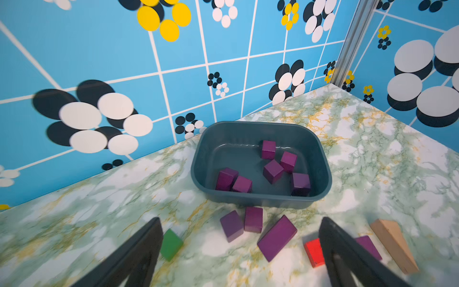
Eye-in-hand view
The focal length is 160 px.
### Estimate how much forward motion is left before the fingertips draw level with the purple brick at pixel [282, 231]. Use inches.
Around 4.1 inches to go.

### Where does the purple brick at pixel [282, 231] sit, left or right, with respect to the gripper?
Right, no doubt.

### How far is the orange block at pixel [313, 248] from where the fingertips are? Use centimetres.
Distance is 22.2 centimetres.

